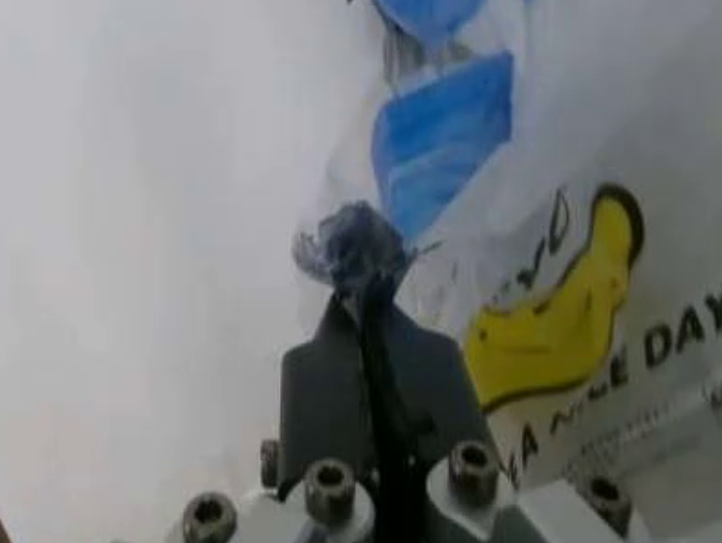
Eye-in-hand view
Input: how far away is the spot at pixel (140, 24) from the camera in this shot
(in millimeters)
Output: 541 mm
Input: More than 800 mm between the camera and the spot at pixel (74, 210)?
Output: nope
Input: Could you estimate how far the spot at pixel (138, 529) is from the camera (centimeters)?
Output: 68.1 cm
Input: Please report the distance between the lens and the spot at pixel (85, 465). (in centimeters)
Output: 69.3 cm
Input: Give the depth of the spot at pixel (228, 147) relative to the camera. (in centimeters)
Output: 53.7 cm
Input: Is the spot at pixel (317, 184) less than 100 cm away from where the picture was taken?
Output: yep
